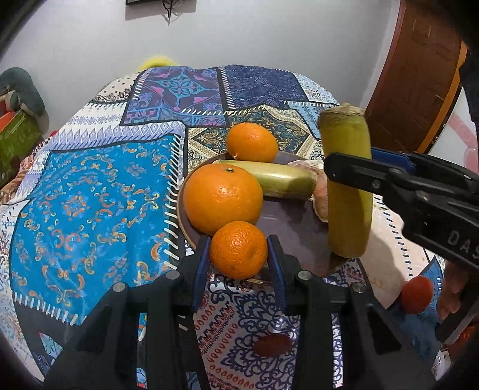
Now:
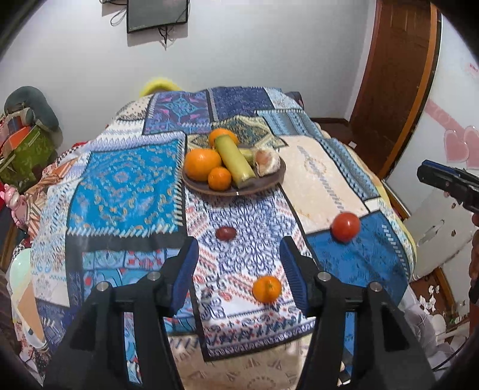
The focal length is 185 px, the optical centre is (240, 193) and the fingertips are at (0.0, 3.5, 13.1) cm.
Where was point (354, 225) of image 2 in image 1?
[428, 291]
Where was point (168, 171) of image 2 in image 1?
[151, 200]
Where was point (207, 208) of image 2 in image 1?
[231, 290]
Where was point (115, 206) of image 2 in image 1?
[65, 269]
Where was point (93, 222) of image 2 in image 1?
[40, 292]
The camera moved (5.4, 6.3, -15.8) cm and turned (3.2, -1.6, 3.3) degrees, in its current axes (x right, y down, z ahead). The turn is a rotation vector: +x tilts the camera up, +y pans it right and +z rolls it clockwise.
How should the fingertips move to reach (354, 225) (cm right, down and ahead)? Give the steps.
Same point in image 1: (428, 291)
Lens distortion: too large to triangulate
Depth by eye ≈ 23.9 cm
Right of the camera ≈ 17.3 cm
Down from the camera ≈ 4.8 cm
From the fingertips = (right, down, depth) - fingertips = (17.3, 4.8, 23.9) - (0.0, 3.5, 13.1) = (17.3, 1.3, 10.8) cm
Between the fingers? no
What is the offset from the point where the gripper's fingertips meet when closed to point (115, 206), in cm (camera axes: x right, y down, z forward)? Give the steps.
Same point in image 1: (65, 269)
Lens distortion: too large to triangulate
Depth by eye ≈ 25.9 cm
Right of the camera ≈ -21.0 cm
Down from the camera ≈ 2.3 cm
From the fingertips = (right, down, depth) - fingertips = (-21.0, 2.3, 25.9) - (0.0, 3.5, 13.1) = (-21.0, -1.2, 12.8) cm
Between the fingers? no
